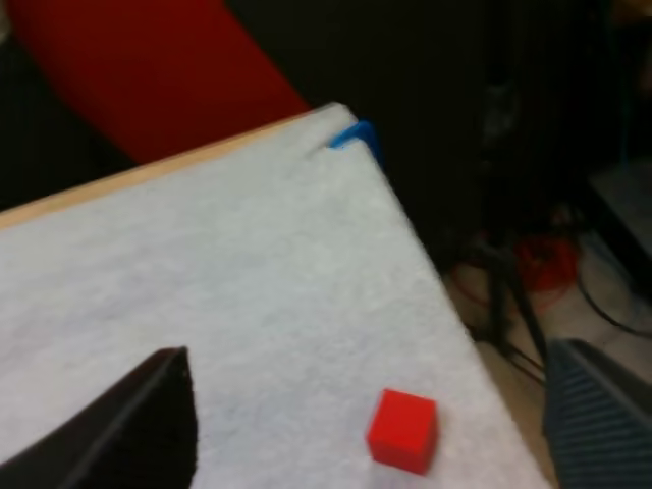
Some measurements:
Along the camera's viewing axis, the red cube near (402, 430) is 415mm out.
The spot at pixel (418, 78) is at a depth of 1119mm.
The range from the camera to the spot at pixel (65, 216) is 707mm.
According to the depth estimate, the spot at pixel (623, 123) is 1571mm from the camera.
